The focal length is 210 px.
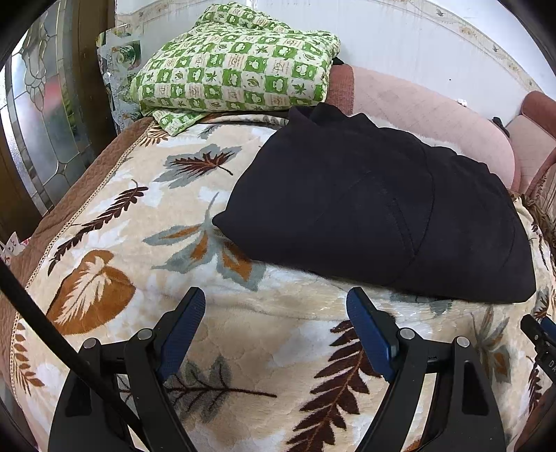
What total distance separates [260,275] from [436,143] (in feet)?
1.393

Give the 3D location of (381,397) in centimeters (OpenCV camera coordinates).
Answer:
(9.1, 14.4, 12.6)

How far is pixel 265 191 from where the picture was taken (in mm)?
189

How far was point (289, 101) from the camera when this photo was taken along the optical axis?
374mm

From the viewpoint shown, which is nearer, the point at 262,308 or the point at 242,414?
the point at 242,414

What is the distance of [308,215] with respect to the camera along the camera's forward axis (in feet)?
0.559

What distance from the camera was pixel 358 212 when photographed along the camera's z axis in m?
0.158

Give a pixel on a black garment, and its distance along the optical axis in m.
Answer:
(375, 209), 0.154 m

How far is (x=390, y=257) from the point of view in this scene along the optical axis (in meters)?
0.154

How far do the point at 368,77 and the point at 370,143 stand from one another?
1.311 ft

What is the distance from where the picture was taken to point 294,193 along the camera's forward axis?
17.9cm

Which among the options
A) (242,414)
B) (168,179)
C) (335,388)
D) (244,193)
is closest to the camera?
(242,414)

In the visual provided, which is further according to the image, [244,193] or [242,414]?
[244,193]

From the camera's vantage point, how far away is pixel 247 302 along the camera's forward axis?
0.183 m

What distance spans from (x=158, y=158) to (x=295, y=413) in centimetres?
46.6

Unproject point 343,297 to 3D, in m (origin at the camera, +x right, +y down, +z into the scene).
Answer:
(0.061, 0.060, 0.182)

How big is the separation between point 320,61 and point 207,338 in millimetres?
475

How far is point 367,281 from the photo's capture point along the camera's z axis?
0.594 feet
